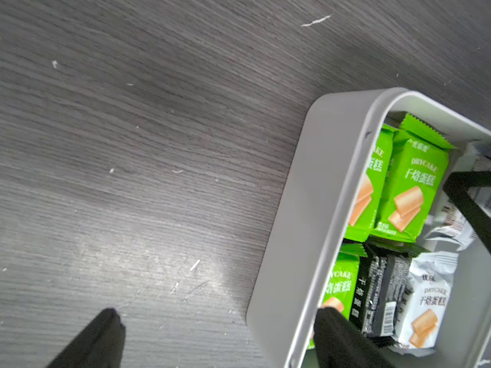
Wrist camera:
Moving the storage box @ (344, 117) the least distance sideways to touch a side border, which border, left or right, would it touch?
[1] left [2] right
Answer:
2
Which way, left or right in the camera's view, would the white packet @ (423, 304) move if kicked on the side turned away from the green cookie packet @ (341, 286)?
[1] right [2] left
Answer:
2
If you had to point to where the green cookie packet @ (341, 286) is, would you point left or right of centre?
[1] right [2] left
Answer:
1
